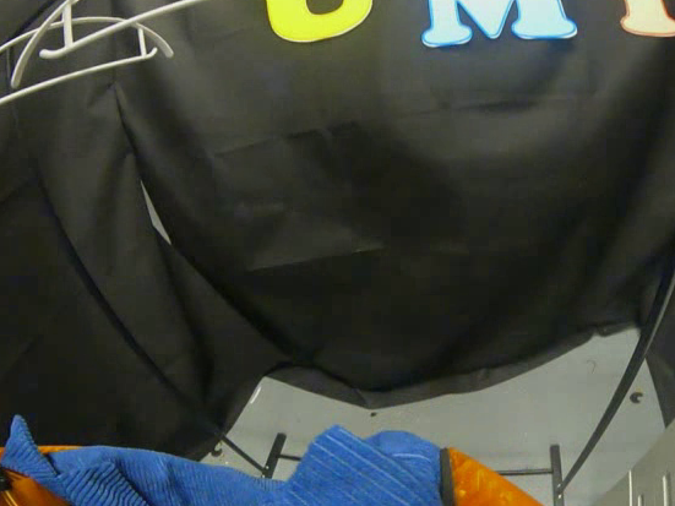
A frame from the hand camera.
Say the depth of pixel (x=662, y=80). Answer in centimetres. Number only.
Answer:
61.1
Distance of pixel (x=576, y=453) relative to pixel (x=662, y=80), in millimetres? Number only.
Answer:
1124
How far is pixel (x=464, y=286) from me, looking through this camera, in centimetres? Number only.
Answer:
97.8
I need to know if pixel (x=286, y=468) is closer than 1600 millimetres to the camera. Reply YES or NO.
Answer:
YES
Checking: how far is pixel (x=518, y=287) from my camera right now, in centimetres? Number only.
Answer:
95.4
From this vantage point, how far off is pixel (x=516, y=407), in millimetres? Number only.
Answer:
947
